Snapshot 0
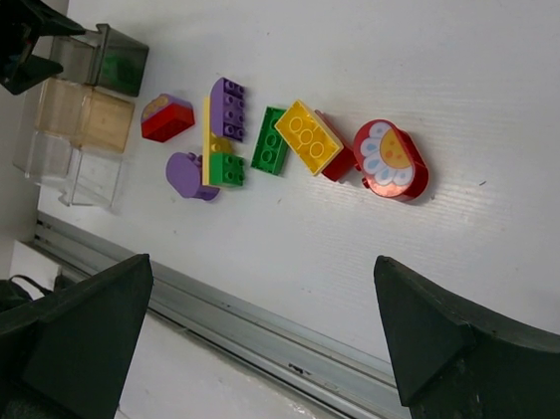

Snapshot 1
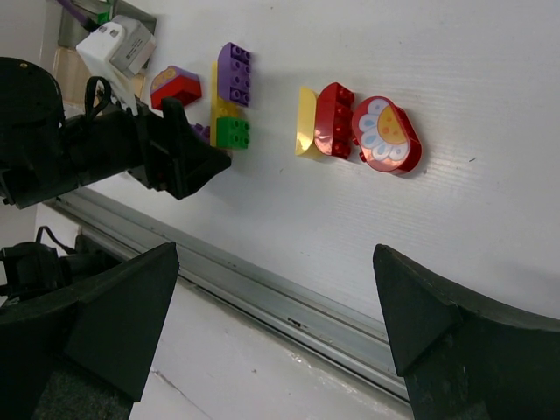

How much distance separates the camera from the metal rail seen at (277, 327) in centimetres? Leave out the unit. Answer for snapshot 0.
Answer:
38
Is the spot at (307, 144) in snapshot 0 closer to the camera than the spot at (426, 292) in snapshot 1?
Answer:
No
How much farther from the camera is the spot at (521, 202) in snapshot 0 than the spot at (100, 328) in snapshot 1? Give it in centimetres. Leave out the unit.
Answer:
17
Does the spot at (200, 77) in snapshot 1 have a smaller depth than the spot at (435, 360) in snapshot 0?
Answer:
No
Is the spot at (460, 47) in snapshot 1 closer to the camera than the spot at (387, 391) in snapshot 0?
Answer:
Yes
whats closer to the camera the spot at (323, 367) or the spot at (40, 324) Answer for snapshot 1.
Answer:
spot at (40, 324)
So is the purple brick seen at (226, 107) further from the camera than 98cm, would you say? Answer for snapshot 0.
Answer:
No
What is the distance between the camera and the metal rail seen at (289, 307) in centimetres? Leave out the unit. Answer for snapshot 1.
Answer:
37
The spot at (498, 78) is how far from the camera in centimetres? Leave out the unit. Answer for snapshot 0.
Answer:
28
